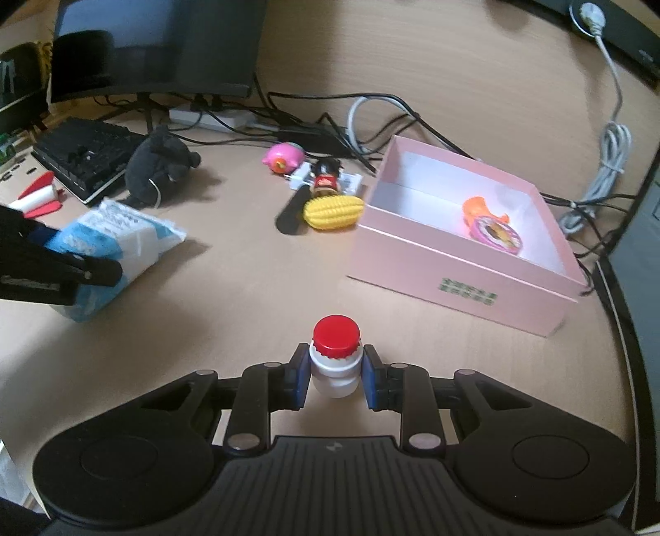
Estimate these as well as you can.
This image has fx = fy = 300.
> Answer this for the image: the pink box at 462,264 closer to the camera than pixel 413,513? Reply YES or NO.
NO
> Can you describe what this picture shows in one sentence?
A black gripper works at a cluttered wooden desk with a pink box, small toys, a packet, cables, a keyboard and a monitor.
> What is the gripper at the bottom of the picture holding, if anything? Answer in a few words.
A white bottle with a red cap
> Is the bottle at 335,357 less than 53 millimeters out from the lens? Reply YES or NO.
NO
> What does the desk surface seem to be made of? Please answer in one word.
Wood
